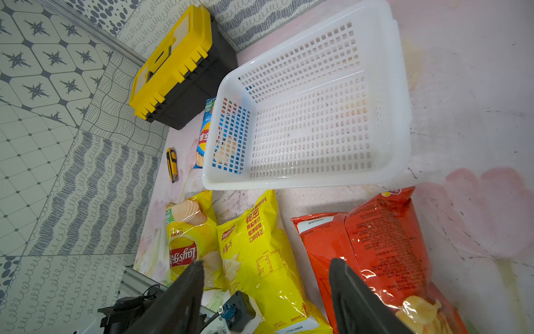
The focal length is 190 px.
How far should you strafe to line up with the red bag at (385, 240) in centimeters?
right: 13.2
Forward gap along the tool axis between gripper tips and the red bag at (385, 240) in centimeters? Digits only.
8.7
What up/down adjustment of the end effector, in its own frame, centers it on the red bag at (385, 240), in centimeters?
down: 7.5
